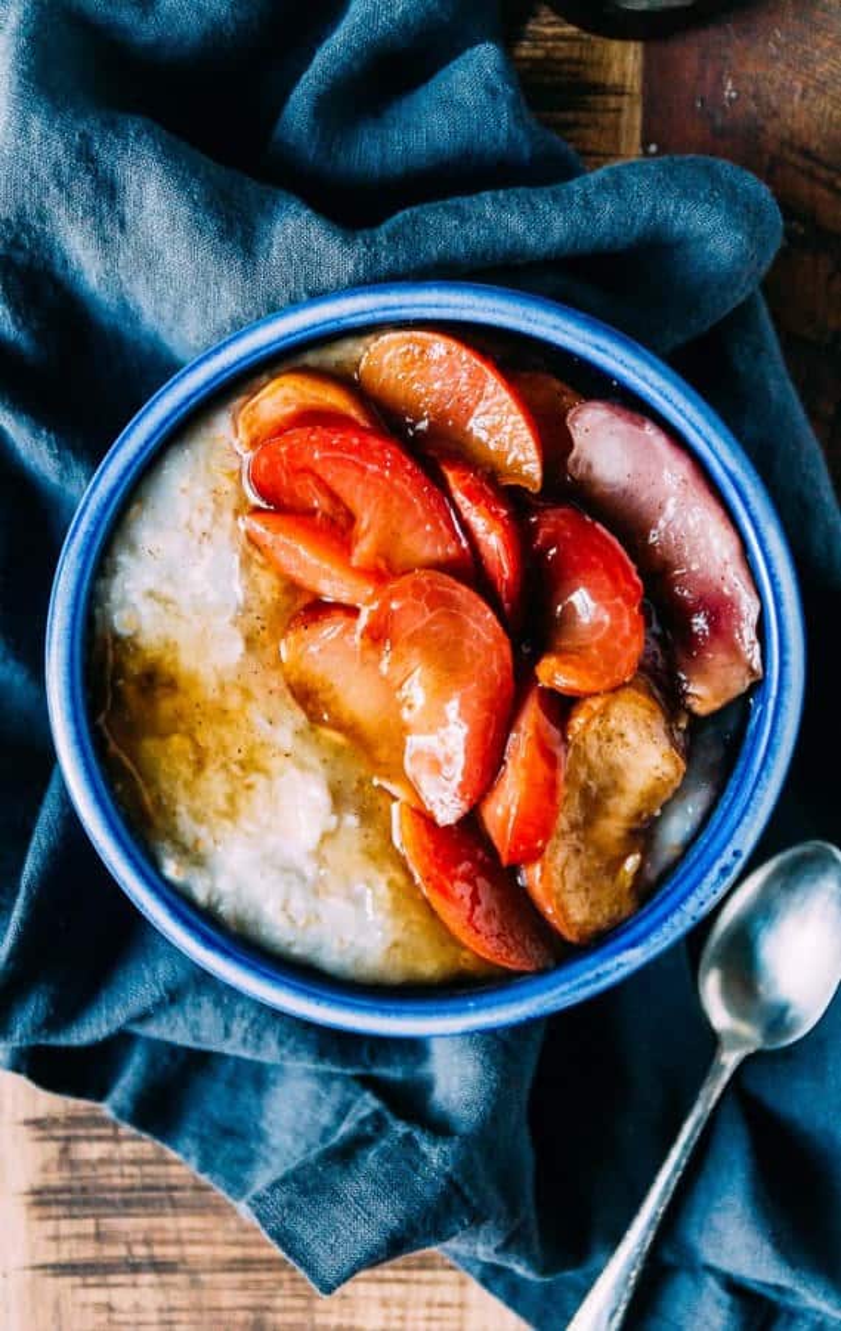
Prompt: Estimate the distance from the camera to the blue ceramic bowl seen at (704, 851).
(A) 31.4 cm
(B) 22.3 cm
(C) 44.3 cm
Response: C

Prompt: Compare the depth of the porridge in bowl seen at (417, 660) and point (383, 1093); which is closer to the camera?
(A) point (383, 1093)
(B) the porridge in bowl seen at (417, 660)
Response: B

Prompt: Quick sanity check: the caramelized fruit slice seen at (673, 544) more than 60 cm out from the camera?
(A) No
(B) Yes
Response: A

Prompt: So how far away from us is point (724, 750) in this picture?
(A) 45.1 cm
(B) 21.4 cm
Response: A

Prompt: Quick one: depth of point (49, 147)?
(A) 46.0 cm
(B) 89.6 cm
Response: A

